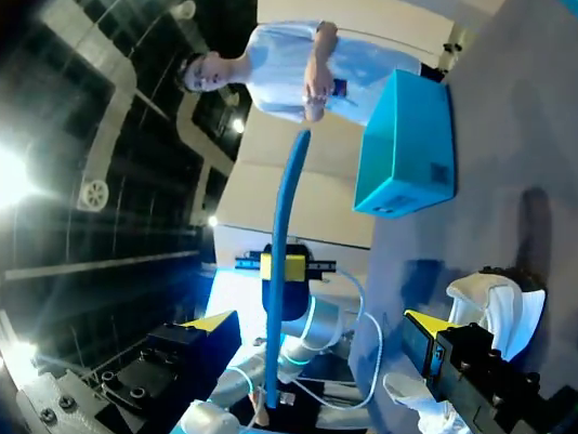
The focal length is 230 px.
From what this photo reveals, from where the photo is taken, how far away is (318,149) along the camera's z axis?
6.991ft

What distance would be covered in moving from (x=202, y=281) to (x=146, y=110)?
4.05 meters

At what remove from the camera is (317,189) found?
6.751ft

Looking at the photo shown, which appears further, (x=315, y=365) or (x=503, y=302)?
(x=315, y=365)

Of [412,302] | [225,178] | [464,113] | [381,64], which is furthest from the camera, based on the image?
[225,178]

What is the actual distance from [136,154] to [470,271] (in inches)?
168.64

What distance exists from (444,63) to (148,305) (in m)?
6.13

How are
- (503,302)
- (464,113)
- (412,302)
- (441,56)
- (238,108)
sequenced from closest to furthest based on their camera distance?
(503,302)
(464,113)
(412,302)
(441,56)
(238,108)

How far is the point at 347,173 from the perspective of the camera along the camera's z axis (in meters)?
2.08

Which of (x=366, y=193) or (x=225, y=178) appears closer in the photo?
(x=366, y=193)

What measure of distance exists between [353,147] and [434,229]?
183.1 cm

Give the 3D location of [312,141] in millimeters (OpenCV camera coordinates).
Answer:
(213, -746, 2146)

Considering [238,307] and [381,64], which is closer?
[381,64]

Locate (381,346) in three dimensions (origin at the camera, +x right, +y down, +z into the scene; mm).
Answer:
(268, 392, 563)

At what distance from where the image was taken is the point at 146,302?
3843 mm

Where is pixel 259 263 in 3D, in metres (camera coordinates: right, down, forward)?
(-0.040, 0.061, 0.297)

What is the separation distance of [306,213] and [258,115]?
3.923 ft

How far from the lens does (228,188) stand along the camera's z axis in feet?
6.95

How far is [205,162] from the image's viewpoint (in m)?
4.88

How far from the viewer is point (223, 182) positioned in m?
5.46

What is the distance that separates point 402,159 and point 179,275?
17.624ft

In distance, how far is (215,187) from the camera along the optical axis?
5.33 m

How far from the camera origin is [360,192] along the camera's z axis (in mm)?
738
